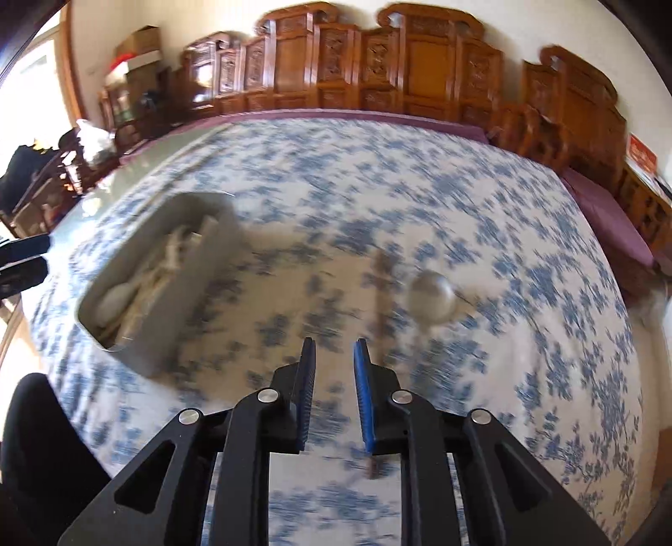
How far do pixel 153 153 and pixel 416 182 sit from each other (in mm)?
816

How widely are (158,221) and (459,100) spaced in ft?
4.116

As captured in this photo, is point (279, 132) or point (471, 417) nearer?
point (471, 417)

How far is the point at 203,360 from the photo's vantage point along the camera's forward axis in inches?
7.69

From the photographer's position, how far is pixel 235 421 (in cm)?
6.1

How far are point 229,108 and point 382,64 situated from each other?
96.1 cm

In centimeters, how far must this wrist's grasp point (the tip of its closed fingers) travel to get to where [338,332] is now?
8.0

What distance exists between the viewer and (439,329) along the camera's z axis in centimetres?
20.6

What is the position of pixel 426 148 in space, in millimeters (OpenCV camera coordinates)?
(189, -277, 454)

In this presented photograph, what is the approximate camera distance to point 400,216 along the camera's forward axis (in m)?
0.305

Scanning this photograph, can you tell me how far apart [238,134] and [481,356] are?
2.316 ft

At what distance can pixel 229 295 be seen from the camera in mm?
239

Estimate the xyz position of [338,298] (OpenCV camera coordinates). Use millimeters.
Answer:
(4, 13, 231)

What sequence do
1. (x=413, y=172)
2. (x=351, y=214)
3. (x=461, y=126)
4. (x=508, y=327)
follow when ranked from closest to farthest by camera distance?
(x=508, y=327) < (x=351, y=214) < (x=413, y=172) < (x=461, y=126)

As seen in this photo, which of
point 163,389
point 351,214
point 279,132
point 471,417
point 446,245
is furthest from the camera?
point 279,132

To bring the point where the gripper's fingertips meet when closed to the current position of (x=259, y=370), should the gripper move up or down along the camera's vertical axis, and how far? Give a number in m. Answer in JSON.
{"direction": "down", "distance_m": 0.032}

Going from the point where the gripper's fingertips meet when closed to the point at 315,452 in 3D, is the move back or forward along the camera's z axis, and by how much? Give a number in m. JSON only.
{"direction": "forward", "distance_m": 0.021}

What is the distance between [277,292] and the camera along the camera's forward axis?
0.238m

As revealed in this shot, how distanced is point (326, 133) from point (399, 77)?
0.808m

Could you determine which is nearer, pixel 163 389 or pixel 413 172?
pixel 163 389

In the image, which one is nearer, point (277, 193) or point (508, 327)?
point (508, 327)

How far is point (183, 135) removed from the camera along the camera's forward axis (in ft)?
2.275

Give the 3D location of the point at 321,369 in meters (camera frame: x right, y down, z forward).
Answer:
(-0.010, 0.065, 0.190)

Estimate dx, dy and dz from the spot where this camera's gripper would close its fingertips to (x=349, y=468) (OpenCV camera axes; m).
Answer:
(0.009, 0.088, 0.012)

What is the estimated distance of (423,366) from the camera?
0.187 meters

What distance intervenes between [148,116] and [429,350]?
2.069m

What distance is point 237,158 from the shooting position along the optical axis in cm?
45.8
